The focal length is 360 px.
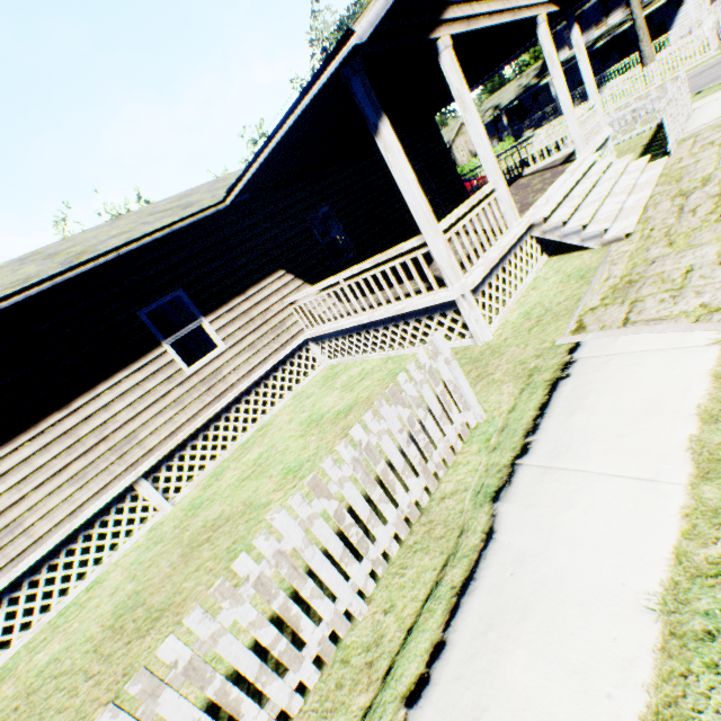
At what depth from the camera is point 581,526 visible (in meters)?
2.69

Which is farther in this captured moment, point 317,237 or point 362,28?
point 317,237

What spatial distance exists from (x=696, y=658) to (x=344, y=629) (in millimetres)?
2306

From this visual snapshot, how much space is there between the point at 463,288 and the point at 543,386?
214 centimetres

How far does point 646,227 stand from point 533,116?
1800 inches

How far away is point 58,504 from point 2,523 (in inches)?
27.6

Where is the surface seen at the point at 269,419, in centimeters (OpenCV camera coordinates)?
(-220, 143, 873)

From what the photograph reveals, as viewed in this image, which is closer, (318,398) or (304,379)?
(318,398)

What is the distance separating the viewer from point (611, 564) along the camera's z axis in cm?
239

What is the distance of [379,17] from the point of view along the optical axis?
4289mm

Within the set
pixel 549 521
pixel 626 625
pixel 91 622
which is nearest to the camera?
pixel 626 625

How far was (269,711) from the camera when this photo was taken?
2.61 metres

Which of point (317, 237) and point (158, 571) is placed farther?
point (317, 237)

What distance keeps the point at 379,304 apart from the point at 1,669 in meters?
8.94

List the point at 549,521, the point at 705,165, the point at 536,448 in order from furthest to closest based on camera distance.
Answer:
the point at 705,165 → the point at 536,448 → the point at 549,521

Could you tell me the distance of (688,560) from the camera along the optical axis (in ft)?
7.19

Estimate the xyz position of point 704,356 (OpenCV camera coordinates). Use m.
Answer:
(3.23, -0.04, 3.38)

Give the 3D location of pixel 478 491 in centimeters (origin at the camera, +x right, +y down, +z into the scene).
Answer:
(114, 127, 348)

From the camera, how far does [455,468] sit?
404cm

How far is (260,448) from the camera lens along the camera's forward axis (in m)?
7.50

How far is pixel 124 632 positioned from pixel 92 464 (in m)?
3.10

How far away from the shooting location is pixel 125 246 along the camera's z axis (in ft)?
20.2

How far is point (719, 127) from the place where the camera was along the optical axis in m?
8.94
